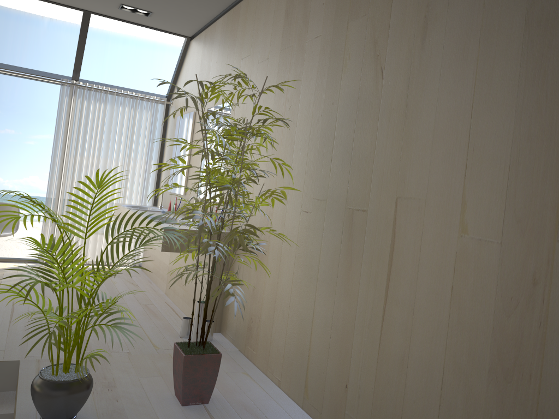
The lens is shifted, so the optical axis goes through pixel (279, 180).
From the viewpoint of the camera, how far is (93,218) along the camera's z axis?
7.04ft

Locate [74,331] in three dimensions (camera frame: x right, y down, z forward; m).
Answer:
(-1.01, 0.74, 2.37)

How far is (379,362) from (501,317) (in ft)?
2.19

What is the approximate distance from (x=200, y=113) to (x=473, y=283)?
144 inches

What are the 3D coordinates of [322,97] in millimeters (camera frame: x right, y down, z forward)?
(248, -472, 2758)

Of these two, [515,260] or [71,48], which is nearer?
[515,260]

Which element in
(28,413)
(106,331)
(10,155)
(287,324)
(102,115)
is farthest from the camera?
(10,155)

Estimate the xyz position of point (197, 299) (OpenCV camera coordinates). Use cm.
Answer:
(-66, 95, 387)

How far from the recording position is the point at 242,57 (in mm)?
3979

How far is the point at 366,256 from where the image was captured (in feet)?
7.36

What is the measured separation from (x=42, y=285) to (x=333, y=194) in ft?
4.65

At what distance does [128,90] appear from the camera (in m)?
5.86

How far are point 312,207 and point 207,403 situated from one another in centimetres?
117

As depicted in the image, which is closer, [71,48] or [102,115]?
[102,115]

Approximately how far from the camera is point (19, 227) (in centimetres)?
1447

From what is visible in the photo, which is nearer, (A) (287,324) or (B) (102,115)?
(A) (287,324)

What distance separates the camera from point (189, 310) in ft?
13.1

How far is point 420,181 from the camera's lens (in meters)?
1.98

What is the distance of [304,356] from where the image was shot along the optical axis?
261 centimetres

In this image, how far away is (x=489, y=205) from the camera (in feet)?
5.48

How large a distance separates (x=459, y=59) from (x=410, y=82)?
269 mm

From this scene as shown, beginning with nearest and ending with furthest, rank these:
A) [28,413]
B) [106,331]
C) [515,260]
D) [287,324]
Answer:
[515,260], [28,413], [287,324], [106,331]

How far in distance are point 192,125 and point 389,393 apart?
3587 mm
